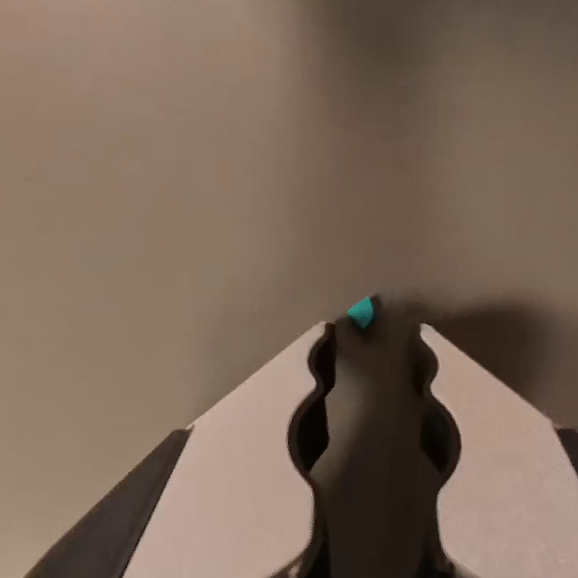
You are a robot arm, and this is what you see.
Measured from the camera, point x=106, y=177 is 20 cm away.
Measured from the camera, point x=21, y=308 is 18 cm away.
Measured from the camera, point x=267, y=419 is 10 cm away.
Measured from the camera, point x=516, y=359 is 14 cm away.
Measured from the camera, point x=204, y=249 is 18 cm away.
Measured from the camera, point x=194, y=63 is 21 cm away.
